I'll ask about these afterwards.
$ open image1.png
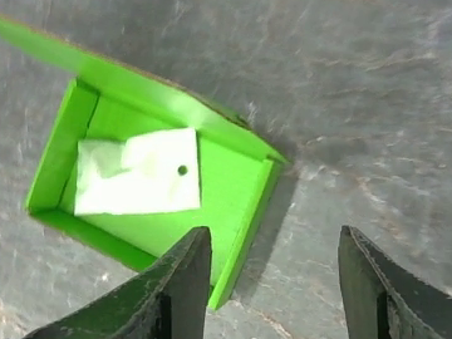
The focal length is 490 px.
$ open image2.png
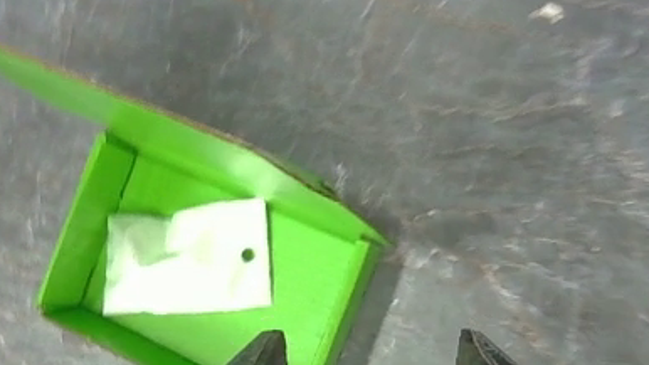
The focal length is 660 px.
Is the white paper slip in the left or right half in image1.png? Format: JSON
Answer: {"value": "left"}
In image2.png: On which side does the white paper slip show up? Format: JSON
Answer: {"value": "left"}
